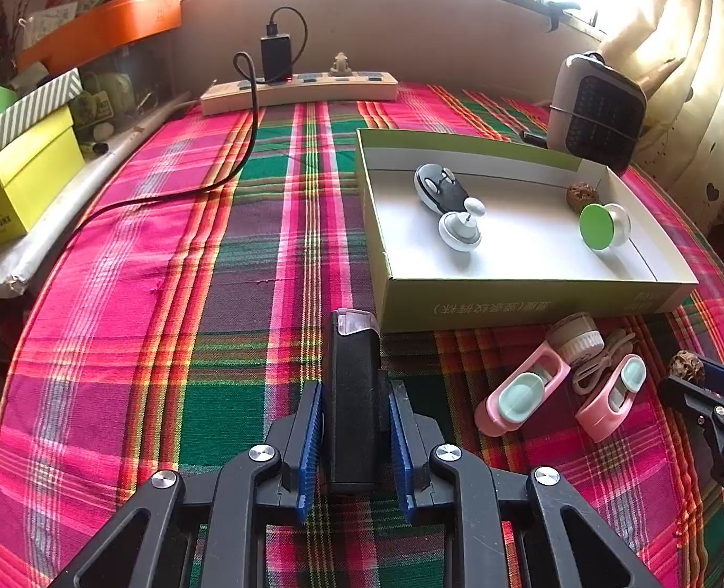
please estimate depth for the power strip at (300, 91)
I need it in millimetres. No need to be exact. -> I'd say 345 millimetres.
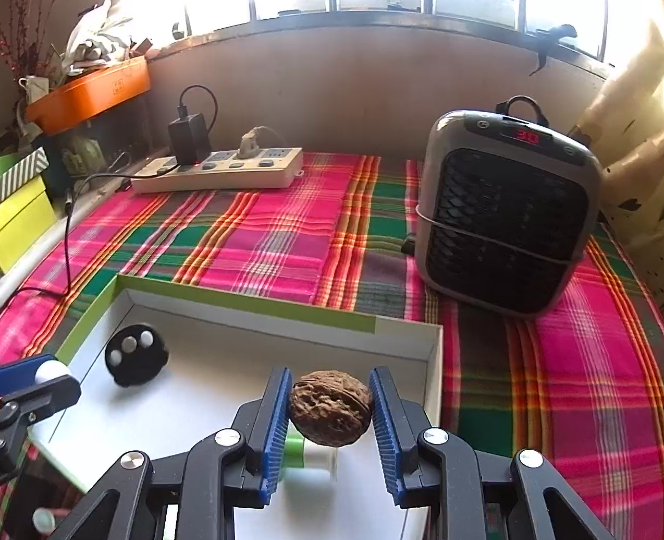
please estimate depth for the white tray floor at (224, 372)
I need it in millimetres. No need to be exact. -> I'd say 187 millimetres.
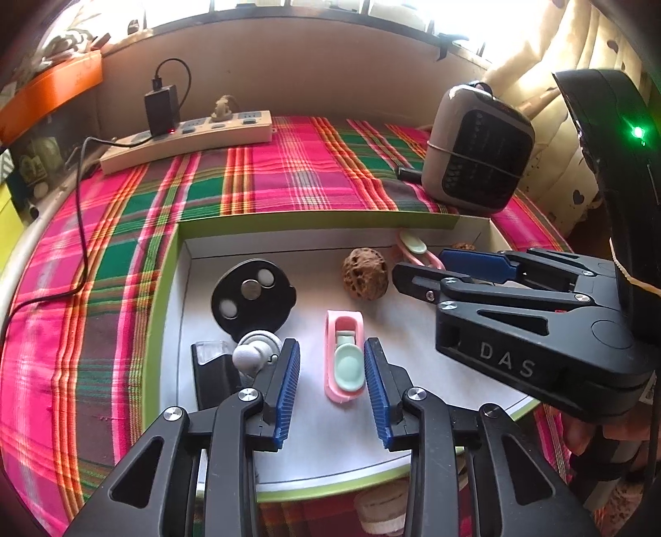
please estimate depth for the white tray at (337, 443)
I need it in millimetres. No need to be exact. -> I'd say 107 millimetres.
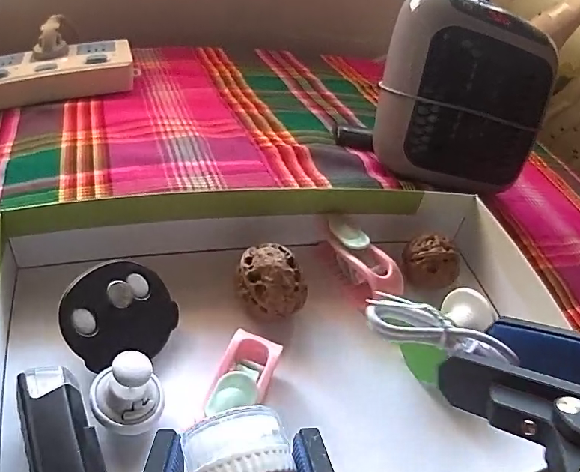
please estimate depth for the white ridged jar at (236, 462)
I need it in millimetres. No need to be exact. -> I'd say 95 millimetres.
